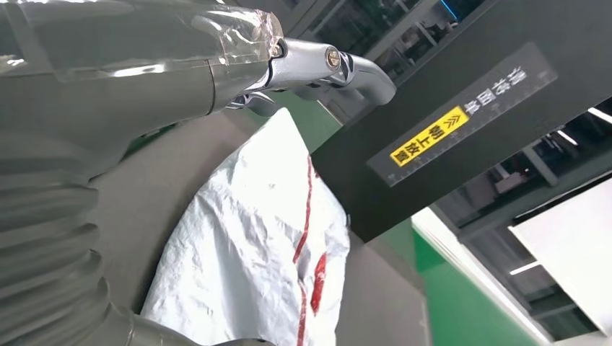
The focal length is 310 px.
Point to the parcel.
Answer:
[252,252]

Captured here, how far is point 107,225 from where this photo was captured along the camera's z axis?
209mm
